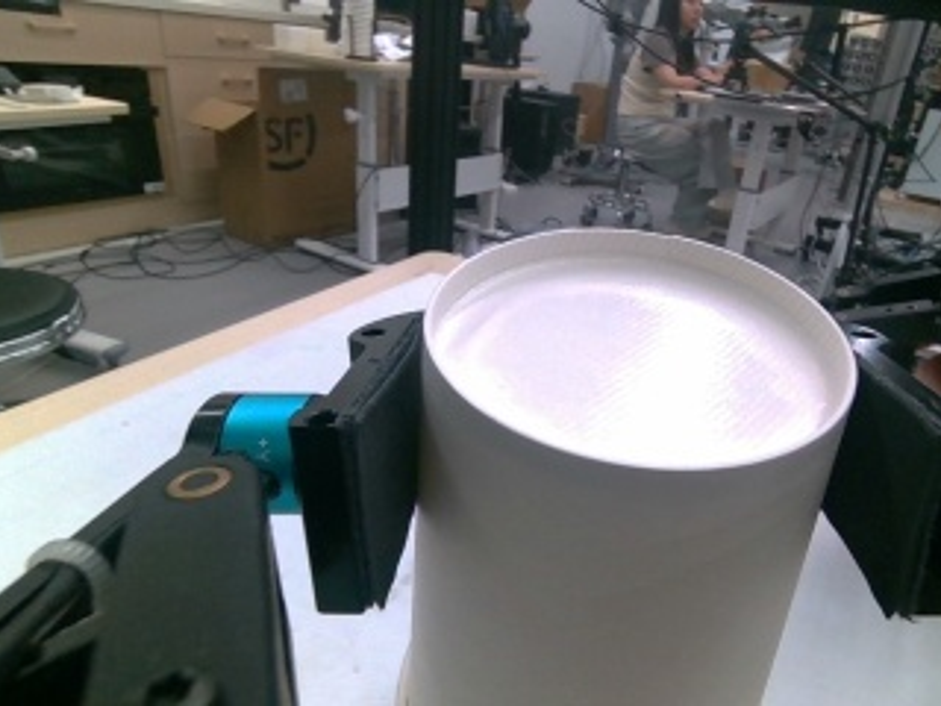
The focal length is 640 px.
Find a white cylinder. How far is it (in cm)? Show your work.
Location: (642, 369)
Edges: (425, 462), (821, 485)
Apparent span = √((821 - 425)² + (485 - 462)²) = 397 px
Real span ≈ 5.1 cm
Depth = focal length · real span / apparent span = 640 · 5.1 / 397 = 8.2 cm
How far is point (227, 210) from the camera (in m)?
2.491
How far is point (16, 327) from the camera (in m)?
0.911
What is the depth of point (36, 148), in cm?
209.8
